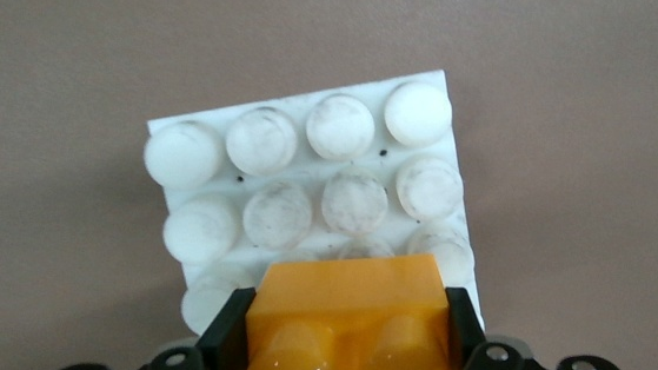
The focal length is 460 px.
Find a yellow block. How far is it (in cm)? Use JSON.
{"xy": [349, 329], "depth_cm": 13.4}
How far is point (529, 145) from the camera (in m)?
0.212
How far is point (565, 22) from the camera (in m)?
0.206
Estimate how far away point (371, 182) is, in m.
0.187
